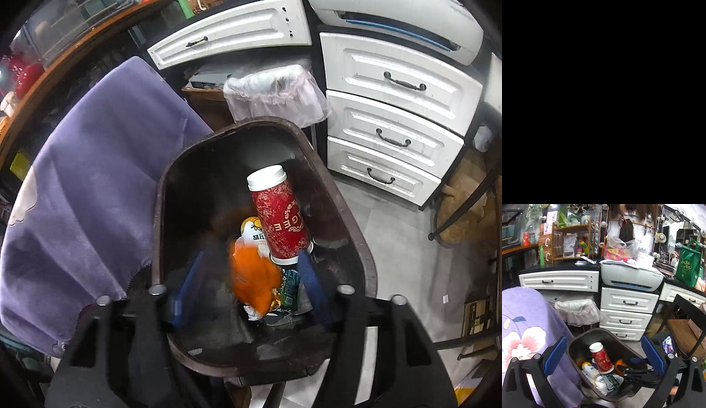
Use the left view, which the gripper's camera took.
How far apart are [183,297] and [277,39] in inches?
22.76

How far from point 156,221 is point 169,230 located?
0.025 meters

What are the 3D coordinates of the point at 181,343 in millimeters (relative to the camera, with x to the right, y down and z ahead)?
(-68, 138, 143)

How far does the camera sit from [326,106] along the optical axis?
0.474m

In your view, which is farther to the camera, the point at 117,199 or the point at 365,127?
the point at 365,127

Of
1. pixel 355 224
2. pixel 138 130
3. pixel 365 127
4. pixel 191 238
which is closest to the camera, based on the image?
pixel 355 224

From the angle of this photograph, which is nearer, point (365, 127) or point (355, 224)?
point (355, 224)

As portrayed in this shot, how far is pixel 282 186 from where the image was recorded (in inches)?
11.64

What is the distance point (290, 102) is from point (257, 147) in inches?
12.90

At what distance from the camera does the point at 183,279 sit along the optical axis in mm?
88

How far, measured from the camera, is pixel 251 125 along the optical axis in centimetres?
26.7

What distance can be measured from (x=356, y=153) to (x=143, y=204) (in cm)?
62.6

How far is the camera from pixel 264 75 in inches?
19.59

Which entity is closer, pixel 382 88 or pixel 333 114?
pixel 382 88

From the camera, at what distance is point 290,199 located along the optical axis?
30.3 cm

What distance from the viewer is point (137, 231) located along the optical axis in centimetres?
20.2

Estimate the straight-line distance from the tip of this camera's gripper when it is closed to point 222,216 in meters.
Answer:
0.278

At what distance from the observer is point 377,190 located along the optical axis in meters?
0.691

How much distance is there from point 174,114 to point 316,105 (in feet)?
1.275

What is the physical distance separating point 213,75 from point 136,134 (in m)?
0.724

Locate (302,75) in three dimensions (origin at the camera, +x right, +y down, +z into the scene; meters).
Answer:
(0.143, -0.353, 0.438)

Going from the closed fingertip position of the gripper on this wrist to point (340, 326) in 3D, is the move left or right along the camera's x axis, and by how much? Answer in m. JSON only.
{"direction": "right", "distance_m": 0.034}

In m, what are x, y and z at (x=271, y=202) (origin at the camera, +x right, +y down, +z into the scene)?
(0.033, -0.002, 0.298)

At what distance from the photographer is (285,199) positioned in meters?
0.299

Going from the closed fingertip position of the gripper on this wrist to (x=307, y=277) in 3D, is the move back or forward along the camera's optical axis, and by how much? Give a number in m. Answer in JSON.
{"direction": "back", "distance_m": 0.035}

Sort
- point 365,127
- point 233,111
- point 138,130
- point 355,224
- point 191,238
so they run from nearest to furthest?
point 355,224, point 138,130, point 191,238, point 365,127, point 233,111

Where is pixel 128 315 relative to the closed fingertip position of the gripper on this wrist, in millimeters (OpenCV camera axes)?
(-52, 11, -71)
